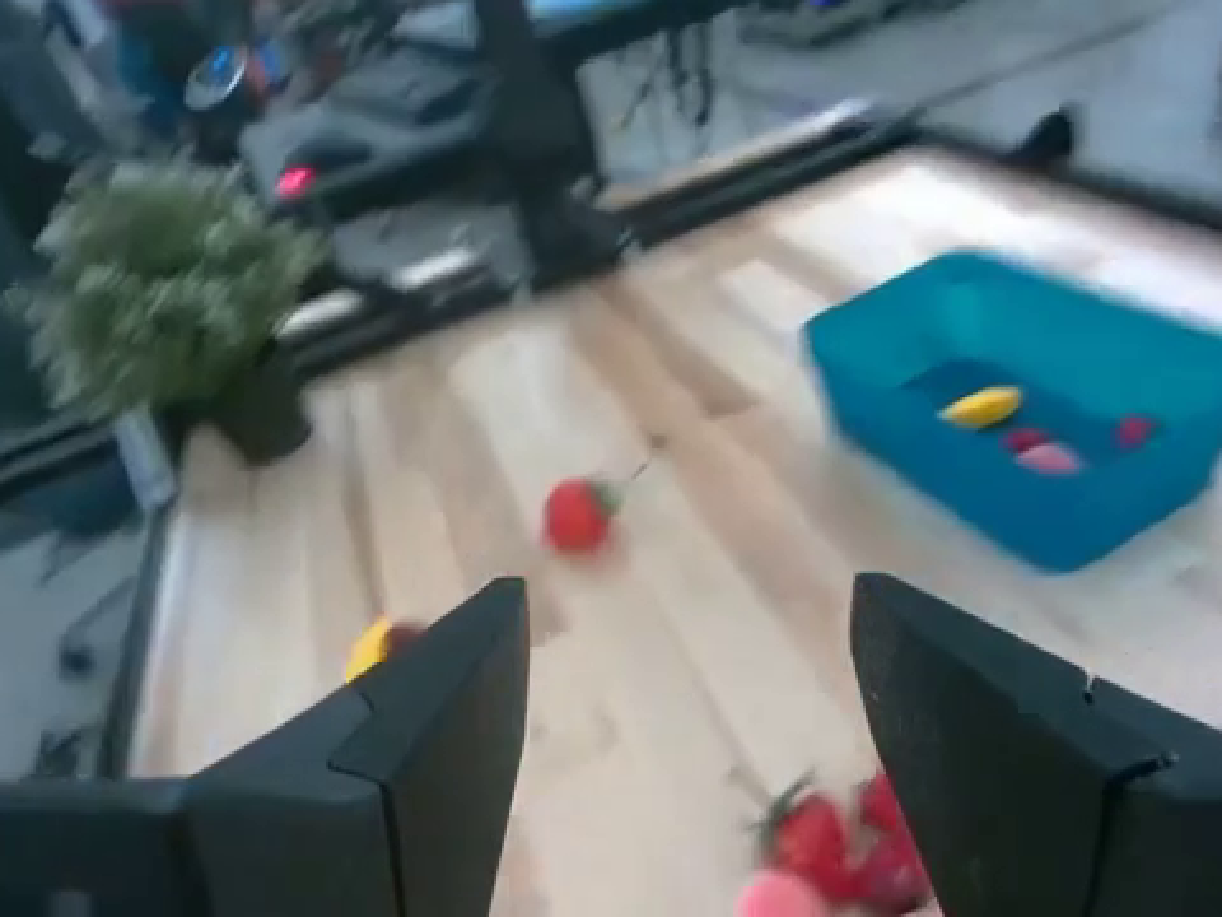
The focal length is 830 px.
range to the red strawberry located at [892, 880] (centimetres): 26.7
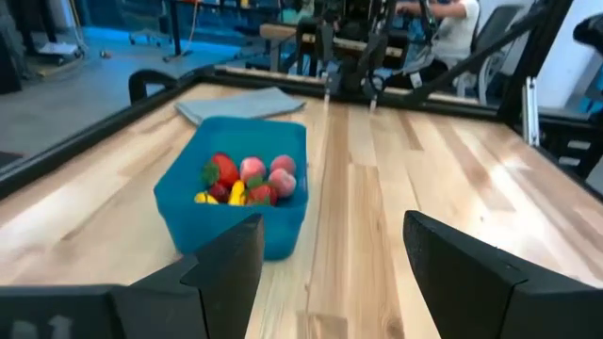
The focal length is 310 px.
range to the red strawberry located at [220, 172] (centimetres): 35.0
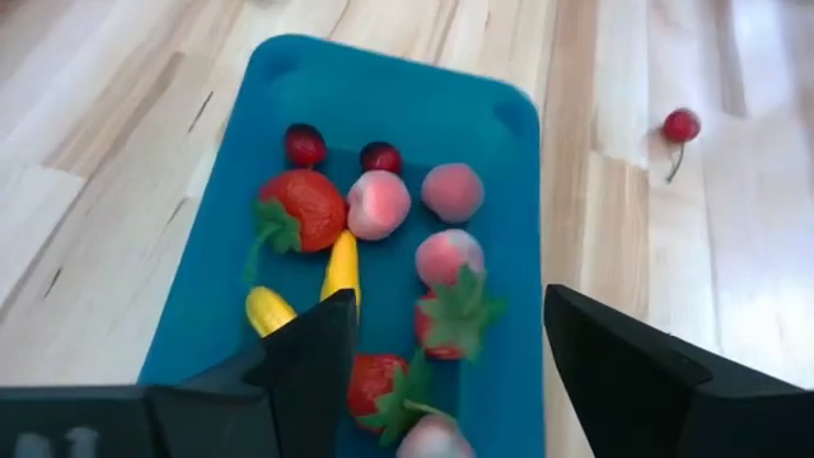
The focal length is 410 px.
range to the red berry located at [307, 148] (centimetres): 20.8
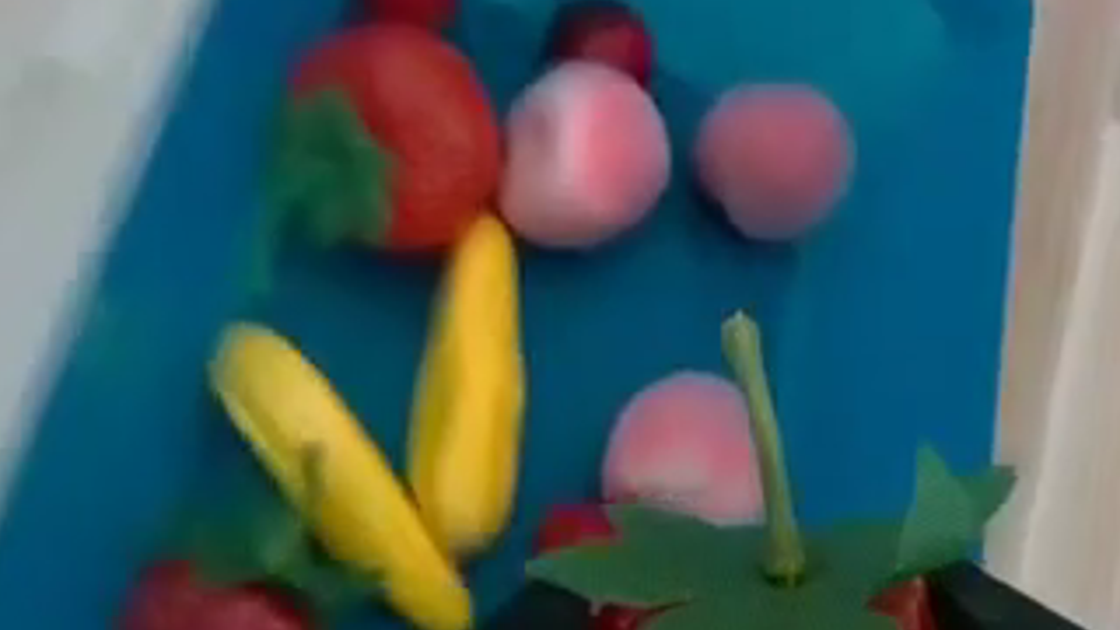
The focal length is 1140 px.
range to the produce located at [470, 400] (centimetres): 19.7
